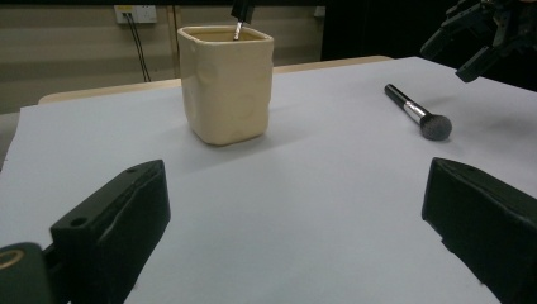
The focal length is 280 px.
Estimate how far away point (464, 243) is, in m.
0.076
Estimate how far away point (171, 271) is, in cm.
17.7
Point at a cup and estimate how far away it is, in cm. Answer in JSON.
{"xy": [226, 82], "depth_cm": 25.8}
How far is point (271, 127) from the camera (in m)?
0.346
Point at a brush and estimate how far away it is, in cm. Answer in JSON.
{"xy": [419, 114], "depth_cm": 36.8}
